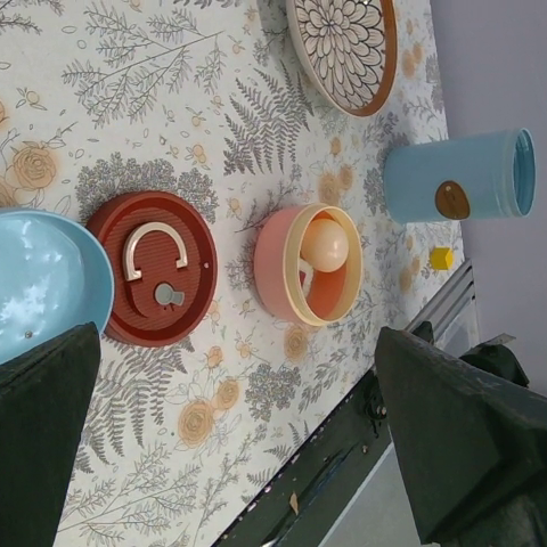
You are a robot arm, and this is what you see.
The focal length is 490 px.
Which direction, left or right, in the camera's frame, would you tell someone to slide the dark red round lid so it sits level with the gripper side to side?
right
If the gripper must avoid moving toward the dark red round lid, should it shift left or right in the camera image?
right
